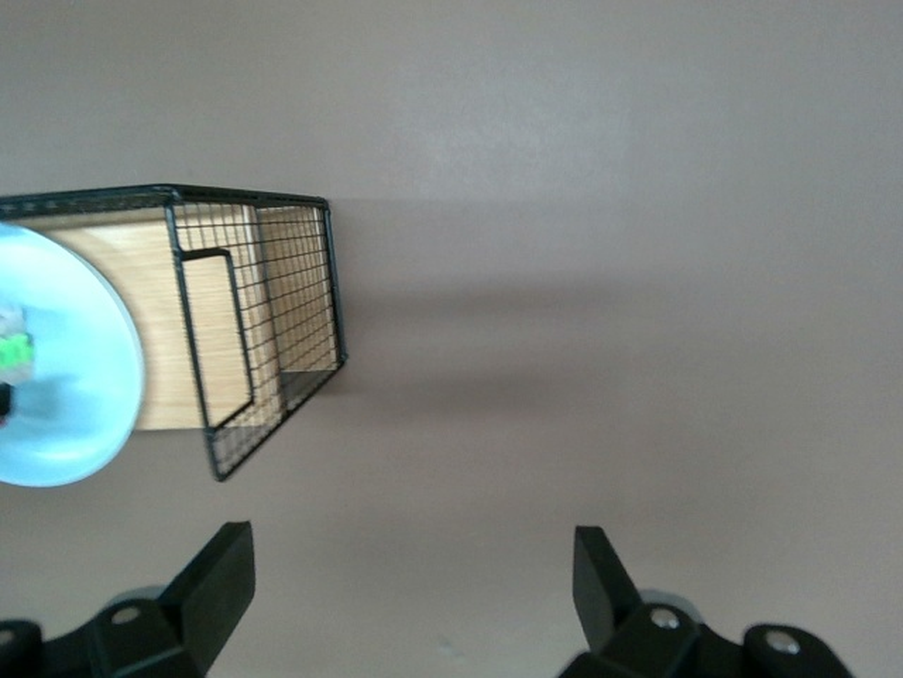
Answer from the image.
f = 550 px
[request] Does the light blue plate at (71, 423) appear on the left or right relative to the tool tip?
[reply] left
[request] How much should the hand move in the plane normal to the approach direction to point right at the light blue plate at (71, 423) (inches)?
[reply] 10.5 in to the left, 1.0 in down
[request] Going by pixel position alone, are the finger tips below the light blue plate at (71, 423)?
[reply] yes
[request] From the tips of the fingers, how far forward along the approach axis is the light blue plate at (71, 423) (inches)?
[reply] about 9.0 in
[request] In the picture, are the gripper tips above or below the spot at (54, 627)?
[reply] above
